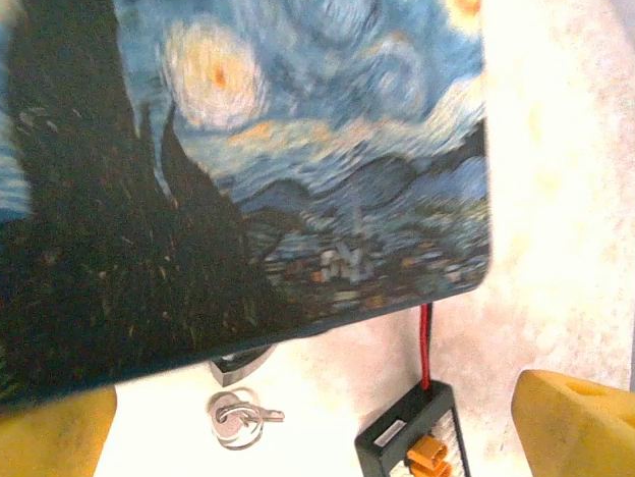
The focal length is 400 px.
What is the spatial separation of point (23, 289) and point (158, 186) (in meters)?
0.029

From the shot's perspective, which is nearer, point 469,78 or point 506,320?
point 469,78

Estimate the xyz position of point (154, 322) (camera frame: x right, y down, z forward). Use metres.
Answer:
(-0.032, 0.017, 0.078)

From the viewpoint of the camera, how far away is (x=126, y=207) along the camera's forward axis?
0.246 feet

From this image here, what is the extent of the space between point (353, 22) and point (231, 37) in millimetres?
40

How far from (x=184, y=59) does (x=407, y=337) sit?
203mm

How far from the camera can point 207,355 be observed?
85mm

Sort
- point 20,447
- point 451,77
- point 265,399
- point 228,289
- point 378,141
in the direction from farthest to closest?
point 265,399, point 451,77, point 378,141, point 228,289, point 20,447

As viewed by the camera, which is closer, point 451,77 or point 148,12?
point 148,12

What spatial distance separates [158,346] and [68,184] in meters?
0.034

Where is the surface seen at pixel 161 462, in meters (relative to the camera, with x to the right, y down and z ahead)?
(-0.060, 0.086, 0.151)

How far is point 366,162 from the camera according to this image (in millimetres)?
114

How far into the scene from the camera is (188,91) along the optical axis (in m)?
0.082

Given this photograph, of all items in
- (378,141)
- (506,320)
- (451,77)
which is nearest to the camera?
(378,141)

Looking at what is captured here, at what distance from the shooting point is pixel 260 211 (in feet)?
0.304

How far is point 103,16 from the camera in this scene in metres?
0.072

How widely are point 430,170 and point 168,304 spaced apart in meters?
0.093

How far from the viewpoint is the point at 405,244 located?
0.125m

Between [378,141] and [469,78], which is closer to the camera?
[378,141]

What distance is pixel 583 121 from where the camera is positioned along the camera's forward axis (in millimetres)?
419

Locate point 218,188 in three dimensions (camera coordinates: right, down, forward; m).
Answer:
(-0.021, -0.011, 0.086)

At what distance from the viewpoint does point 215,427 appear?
165mm
